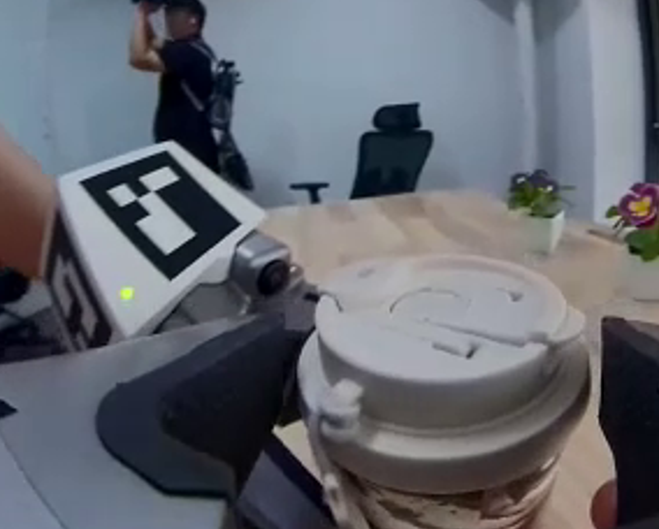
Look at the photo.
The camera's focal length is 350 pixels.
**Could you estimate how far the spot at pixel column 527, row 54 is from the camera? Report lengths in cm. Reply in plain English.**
Close to 157 centimeters.

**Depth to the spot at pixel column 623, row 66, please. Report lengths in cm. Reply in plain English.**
Estimated at 97 centimeters.

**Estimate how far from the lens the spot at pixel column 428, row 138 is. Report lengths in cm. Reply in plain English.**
182 centimeters or so.

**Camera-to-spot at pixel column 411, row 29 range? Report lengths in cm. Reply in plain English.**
I'd say 215 centimeters.

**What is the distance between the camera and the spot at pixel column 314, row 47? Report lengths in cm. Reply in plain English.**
The spot at pixel column 314, row 47 sits about 248 centimeters away.

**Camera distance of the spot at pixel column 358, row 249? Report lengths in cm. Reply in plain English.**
Roughly 72 centimeters.

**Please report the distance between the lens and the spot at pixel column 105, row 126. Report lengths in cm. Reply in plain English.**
257 centimeters from the camera.

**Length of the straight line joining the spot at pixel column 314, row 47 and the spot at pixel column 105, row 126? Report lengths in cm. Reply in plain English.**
Approximately 180 centimeters.

